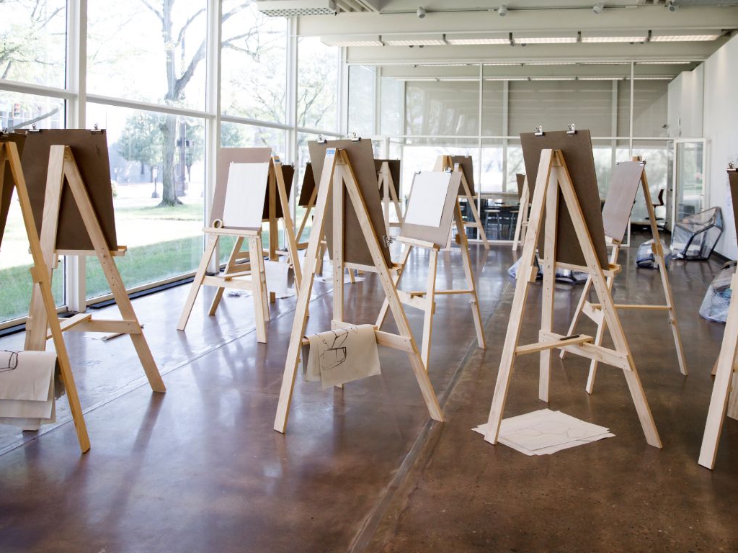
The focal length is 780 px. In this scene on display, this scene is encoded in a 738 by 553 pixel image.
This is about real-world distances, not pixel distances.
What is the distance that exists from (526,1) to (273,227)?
650 centimetres

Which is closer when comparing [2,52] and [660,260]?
[660,260]

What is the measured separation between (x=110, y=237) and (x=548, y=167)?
88.9 inches

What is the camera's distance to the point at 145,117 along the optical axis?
26.2ft

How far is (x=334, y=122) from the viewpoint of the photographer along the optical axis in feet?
44.7

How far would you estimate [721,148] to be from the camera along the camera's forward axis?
11.7 m

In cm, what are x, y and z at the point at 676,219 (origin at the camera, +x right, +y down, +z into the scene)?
(568, -106, 1417)

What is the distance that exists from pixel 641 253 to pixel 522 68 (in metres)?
5.53

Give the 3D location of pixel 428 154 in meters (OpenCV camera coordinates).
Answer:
(1.12, -2.29, 14.54)

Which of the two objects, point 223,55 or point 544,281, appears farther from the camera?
point 223,55

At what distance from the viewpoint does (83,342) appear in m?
5.44

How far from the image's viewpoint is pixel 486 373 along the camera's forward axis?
4.73 metres

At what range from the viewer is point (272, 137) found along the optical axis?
11059 mm

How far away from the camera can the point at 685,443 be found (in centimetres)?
348

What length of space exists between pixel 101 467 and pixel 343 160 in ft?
5.71

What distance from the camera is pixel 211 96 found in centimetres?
904

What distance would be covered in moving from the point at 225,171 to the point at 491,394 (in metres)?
3.23

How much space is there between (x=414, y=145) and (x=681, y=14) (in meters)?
5.37

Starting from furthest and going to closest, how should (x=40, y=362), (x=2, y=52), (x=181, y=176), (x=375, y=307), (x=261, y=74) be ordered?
(x=261, y=74), (x=181, y=176), (x=375, y=307), (x=2, y=52), (x=40, y=362)

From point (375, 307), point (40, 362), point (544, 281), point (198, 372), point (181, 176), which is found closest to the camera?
point (40, 362)

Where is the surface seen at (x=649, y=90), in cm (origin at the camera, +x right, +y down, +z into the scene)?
(554, -367, 1513)

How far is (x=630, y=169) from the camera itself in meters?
4.98

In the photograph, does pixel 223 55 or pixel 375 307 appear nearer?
pixel 375 307
